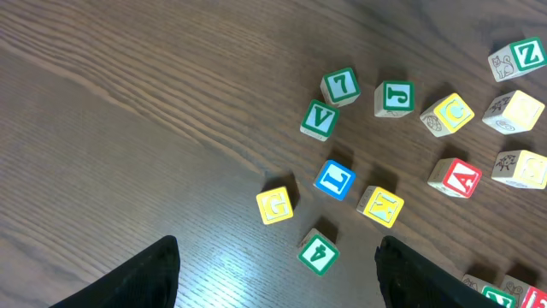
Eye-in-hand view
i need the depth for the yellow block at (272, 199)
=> approximately 270 mm
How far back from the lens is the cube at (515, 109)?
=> approximately 264 mm
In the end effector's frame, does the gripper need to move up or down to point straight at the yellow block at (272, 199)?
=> down
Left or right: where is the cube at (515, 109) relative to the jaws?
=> right
